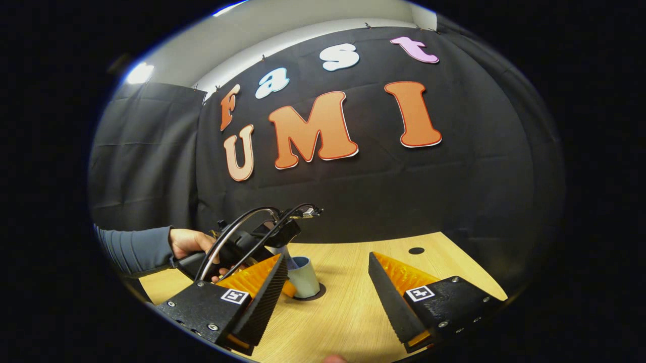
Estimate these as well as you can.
The camera's distance to the cup located at (305, 276) comes out to 26.6 cm.
The z-distance from the camera to the spot at (299, 277) is 26.1 cm.
Of the spot at (462, 223) and the spot at (240, 211), nearest the camera position is the spot at (462, 223).
The spot at (337, 291) is at a depth of 28.8 cm.
The spot at (303, 190) sits 65.4 cm from the camera.
The spot at (420, 198) has a depth from the camera of 49.5 cm.
In this image, the depth of the spot at (259, 295) is roughly 7.3 cm.
